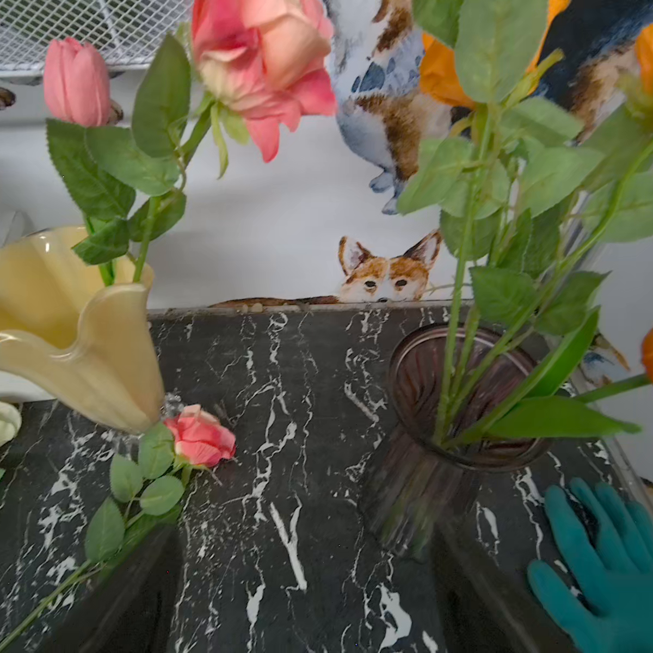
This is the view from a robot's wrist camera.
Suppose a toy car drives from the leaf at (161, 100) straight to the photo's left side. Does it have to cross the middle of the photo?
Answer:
no
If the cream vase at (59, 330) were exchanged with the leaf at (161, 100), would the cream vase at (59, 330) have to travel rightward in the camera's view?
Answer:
yes
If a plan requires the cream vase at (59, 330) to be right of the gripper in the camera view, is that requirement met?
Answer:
no
